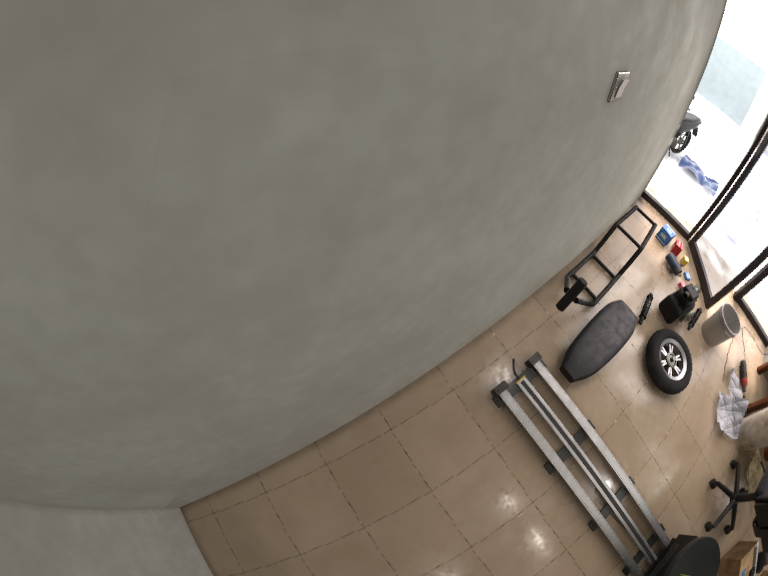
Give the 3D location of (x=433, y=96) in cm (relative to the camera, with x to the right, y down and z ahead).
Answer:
(5.5, -21.5, 29.7)

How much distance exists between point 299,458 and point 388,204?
4.084 feet

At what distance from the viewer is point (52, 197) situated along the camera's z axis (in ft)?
0.448

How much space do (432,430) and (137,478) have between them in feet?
3.747

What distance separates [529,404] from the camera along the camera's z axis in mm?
1247

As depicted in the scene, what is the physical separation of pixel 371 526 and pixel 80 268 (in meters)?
1.342

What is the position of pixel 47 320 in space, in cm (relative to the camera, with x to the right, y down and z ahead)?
(-36.4, 3.5, 18.9)

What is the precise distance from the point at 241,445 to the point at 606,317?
1.727 metres

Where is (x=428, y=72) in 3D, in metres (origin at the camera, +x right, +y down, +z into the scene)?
(0.047, -0.227, 0.268)

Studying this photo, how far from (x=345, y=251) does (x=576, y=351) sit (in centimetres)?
134.2

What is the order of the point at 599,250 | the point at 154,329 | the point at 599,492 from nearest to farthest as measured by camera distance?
the point at 154,329
the point at 599,492
the point at 599,250

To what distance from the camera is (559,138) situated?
20.16 inches

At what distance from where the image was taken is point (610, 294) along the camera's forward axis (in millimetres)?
1490

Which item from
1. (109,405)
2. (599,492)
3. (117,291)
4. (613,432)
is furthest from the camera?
(613,432)

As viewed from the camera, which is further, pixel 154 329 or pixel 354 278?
pixel 354 278

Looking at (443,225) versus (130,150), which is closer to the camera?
(130,150)

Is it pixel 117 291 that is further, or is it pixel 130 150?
pixel 117 291

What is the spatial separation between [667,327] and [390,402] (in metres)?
1.750

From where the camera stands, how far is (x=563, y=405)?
3.935 ft

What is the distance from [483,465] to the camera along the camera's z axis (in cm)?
113.2

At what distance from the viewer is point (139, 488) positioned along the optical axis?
62.3 cm

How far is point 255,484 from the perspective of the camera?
3.718 ft

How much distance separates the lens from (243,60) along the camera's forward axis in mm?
173
